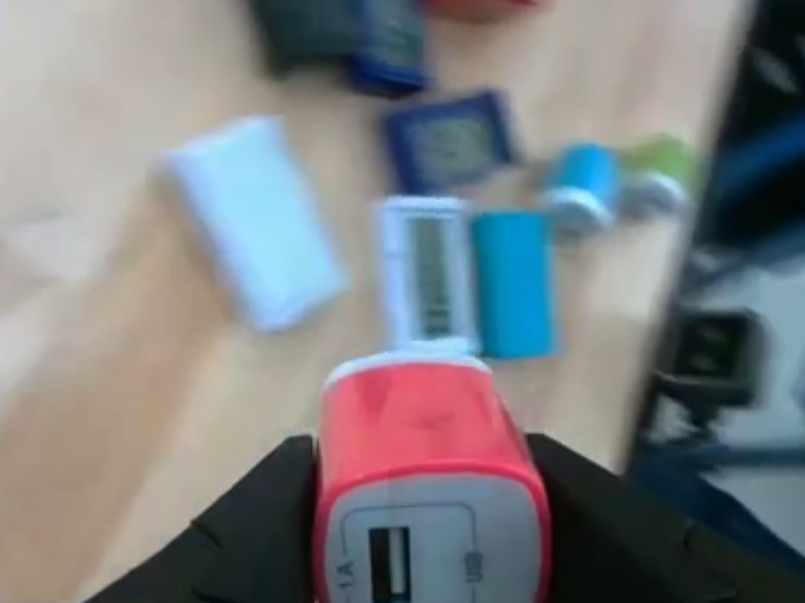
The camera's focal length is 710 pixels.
Compute the distance between the fingertips and the red charger block seen at (424, 510). Answer in inches. Use a full sentence.

Right now, the red charger block seen at (424, 510) is 1 in from the gripper tips.

